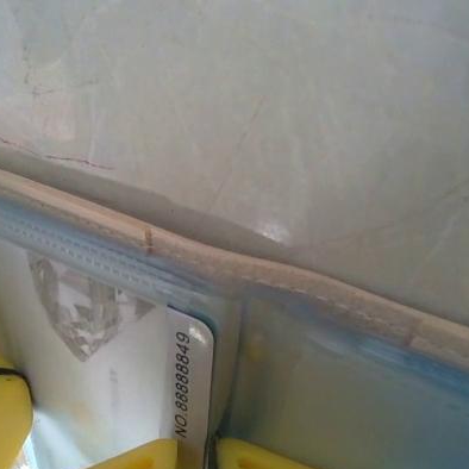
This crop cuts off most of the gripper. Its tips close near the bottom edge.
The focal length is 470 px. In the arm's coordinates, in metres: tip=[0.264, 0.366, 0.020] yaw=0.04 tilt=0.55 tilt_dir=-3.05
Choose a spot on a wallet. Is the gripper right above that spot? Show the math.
Wallet: at (144, 333)
Going straight down, the gripper lands at: (202, 455)
Offset right in the picture ~ -0.015 m
Offset up in the picture ~ 0.024 m
Picture right, in the arm's axes = (cos(yaw), sin(yaw)) = (cos(0.04), sin(0.04)) = (0.999, 0.040)
Picture up, in the arm's axes = (-sin(yaw), cos(yaw)) = (-0.040, 0.999)
Move = offset right * picture right + offset up * picture up = -0.015 * (0.999, 0.040) + 0.024 * (-0.040, 0.999) = (-0.016, 0.023) m
Goal = tip + move = (0.264, 0.366) + (-0.016, 0.023) = (0.248, 0.389) m
Length of the move = sqrt((-0.016)**2 + 0.023**2) = 0.028 m
Lined up (within 0.02 m)? 0.028 >= 0.02, so no
